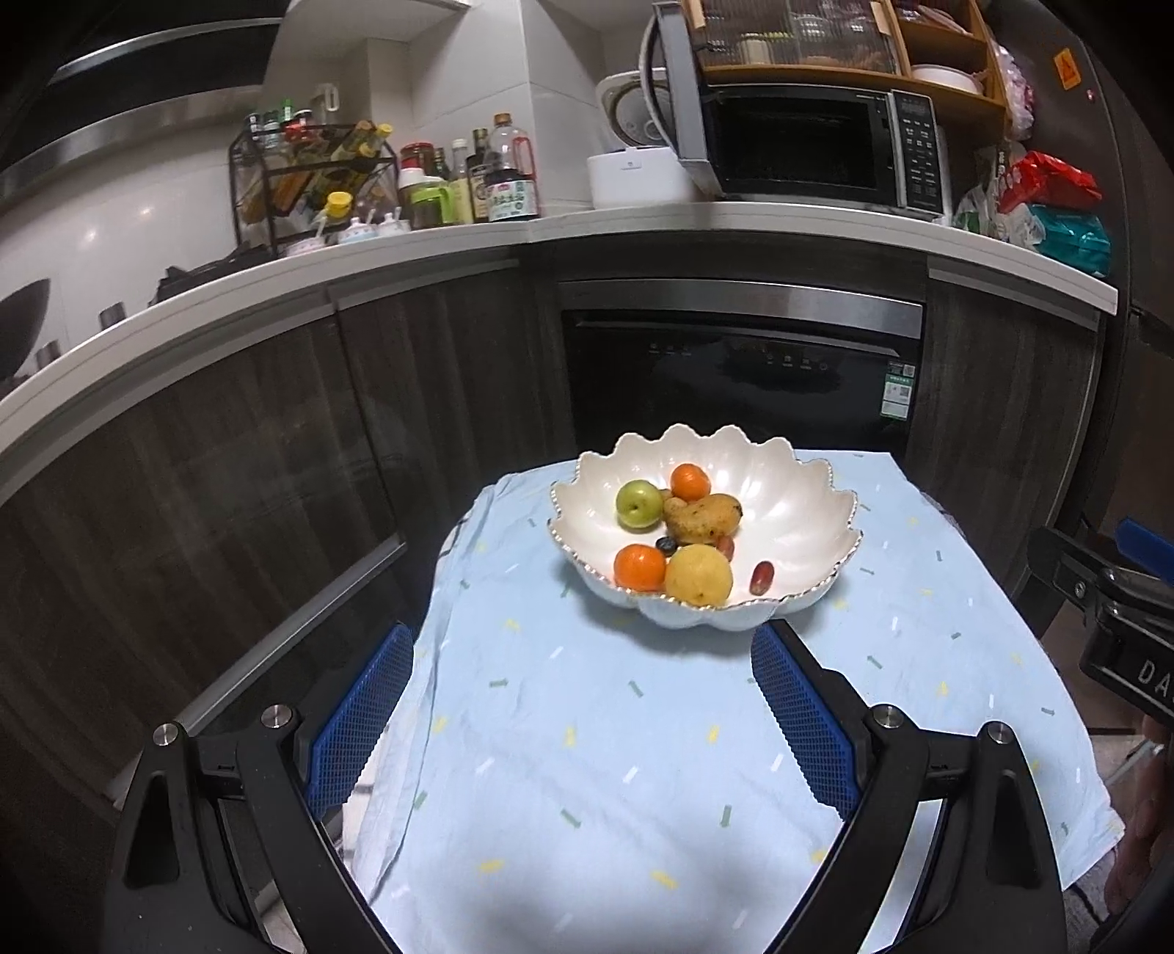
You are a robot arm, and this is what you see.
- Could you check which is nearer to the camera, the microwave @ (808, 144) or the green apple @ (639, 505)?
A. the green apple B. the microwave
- A.
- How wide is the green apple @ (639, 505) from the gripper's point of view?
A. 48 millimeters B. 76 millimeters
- A.
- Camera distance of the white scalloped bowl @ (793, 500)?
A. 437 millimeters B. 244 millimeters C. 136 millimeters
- A.
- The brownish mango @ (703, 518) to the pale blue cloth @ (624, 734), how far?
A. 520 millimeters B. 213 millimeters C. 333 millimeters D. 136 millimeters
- B.
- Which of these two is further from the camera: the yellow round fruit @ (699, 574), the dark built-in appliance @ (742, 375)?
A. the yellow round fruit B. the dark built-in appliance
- B.
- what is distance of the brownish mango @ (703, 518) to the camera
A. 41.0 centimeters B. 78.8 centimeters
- A.
